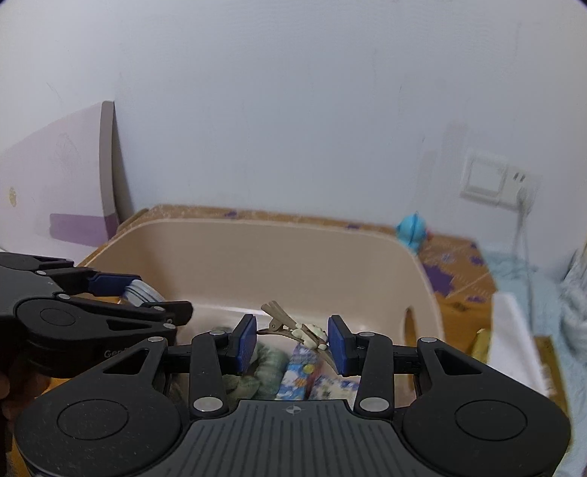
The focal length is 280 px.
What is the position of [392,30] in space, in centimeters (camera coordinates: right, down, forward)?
(16.7, -35.9, 36.4)

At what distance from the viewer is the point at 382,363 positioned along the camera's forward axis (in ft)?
0.242

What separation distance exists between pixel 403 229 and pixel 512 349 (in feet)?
0.924

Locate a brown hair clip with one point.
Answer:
(296, 328)

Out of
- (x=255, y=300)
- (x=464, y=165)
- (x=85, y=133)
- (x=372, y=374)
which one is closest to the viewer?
(x=372, y=374)

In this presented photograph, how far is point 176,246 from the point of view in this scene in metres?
0.305

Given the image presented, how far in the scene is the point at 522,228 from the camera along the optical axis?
0.461 metres

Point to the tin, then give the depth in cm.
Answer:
(139, 290), 18.3 cm

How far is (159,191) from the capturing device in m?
0.640

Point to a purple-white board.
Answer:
(54,196)

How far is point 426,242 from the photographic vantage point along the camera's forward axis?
1.583ft

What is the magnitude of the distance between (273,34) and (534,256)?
719 mm

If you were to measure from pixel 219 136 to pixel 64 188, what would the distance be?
0.507 metres

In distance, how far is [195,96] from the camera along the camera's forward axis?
50.2 centimetres

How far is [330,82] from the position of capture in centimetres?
44.0

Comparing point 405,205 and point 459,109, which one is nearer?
point 459,109

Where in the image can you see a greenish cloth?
(258, 373)

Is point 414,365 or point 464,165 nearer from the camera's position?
point 414,365

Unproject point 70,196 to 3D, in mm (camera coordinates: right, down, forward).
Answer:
(-618, -130, 599)

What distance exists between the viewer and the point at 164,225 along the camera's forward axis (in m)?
0.292

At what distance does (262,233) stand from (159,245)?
123 millimetres
